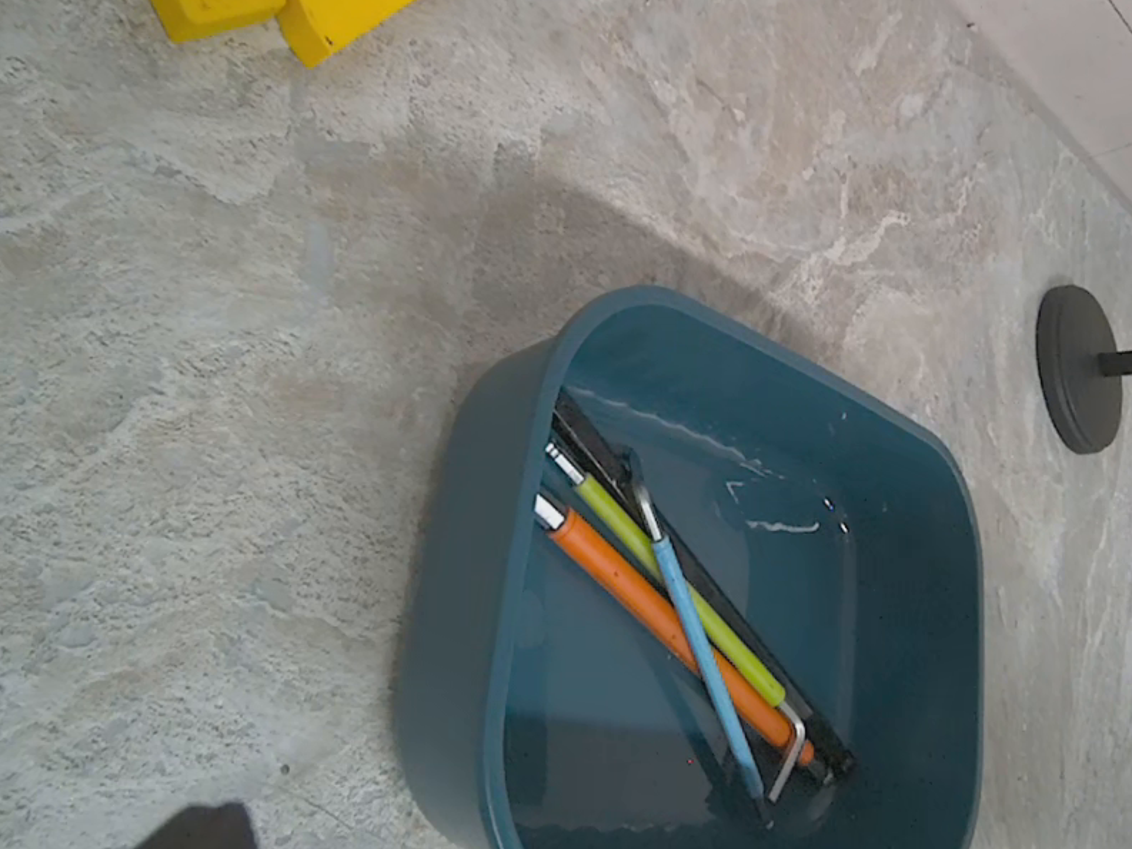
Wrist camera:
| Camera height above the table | 0.263 m |
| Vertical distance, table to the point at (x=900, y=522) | 0.034 m |
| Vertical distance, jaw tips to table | 0.192 m |
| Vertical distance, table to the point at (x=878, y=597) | 0.018 m |
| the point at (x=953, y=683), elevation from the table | 0.053 m |
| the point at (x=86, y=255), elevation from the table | 0.000 m |
